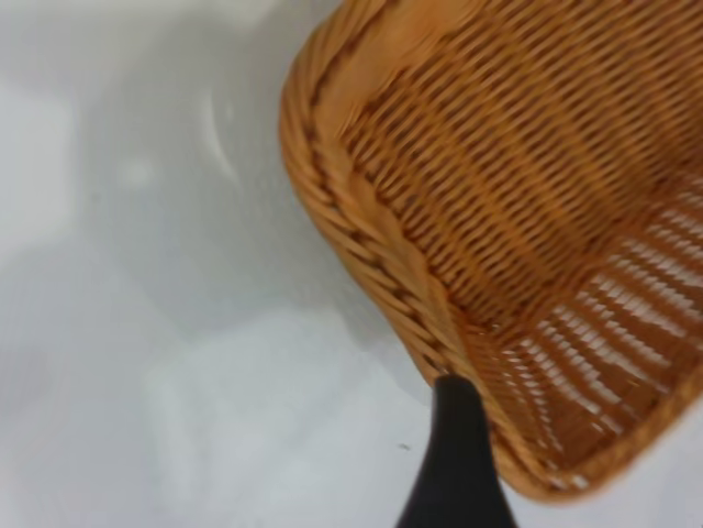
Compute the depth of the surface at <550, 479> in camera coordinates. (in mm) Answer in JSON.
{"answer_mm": 262}
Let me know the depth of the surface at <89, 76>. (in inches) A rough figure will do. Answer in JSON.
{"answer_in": 11}
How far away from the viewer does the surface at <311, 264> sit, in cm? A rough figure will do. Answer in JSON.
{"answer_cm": 32}
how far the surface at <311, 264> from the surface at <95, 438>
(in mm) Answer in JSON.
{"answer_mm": 124}
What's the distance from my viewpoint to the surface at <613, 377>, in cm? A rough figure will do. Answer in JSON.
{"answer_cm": 29}
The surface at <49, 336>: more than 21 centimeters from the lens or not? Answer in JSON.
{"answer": true}
